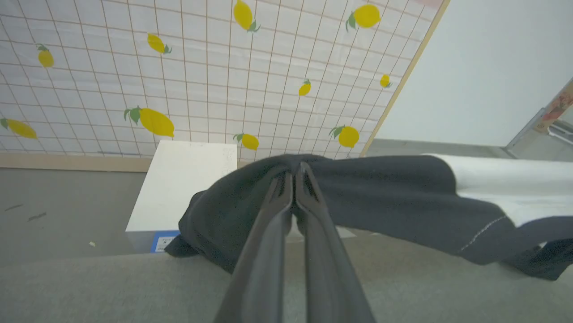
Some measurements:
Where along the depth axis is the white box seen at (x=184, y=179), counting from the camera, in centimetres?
56.9
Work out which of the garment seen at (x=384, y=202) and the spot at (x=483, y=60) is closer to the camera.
garment seen at (x=384, y=202)
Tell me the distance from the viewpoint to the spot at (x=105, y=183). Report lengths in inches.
26.2
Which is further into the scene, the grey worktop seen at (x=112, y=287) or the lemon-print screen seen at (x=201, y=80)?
lemon-print screen
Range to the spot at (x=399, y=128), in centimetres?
106.1
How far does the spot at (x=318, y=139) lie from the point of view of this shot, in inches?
29.5
